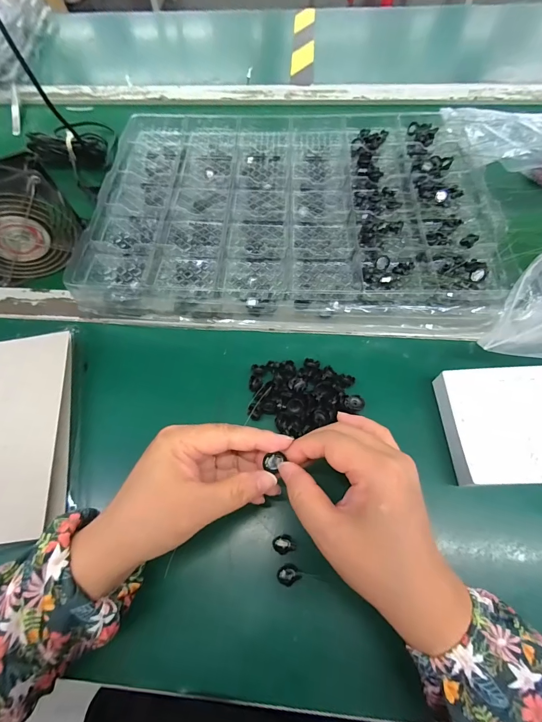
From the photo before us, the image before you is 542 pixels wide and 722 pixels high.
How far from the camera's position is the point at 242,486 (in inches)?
8.40

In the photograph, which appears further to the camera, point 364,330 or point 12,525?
point 364,330

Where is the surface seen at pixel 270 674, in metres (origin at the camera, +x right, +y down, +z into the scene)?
(0.000, 0.222, 0.243)

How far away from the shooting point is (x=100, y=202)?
0.40m

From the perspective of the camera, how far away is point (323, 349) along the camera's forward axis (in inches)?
14.08

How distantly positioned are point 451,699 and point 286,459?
144 mm

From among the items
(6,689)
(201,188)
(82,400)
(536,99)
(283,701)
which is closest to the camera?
(6,689)

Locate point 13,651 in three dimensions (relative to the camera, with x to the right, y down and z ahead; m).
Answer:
(-0.149, 0.168, 0.198)

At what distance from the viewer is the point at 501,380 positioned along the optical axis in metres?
0.33

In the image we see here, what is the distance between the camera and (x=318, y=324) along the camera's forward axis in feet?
1.22

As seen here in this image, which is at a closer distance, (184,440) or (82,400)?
(184,440)

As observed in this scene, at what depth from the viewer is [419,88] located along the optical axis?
55.9cm

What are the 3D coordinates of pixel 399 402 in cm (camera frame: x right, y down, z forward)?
(12.5, 4.0, 33.2)

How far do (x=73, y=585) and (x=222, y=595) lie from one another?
0.12 metres

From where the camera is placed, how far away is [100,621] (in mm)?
203

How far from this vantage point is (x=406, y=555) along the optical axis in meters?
0.18

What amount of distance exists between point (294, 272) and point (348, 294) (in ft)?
0.21

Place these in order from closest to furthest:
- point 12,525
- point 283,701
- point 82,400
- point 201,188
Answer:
point 283,701, point 12,525, point 82,400, point 201,188

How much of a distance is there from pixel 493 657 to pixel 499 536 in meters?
0.12

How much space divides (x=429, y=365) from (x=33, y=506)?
37.6 centimetres

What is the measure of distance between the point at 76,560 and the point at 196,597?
0.11m

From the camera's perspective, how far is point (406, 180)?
41.4cm

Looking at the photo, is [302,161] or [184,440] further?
[302,161]
